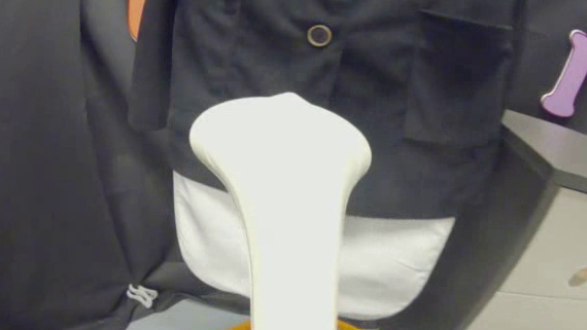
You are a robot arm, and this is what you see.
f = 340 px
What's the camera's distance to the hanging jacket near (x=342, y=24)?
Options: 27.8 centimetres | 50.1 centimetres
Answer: 27.8 centimetres
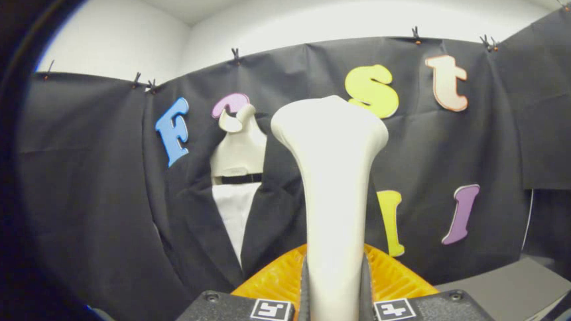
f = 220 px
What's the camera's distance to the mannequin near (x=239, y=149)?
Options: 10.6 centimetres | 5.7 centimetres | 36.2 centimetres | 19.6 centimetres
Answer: 36.2 centimetres
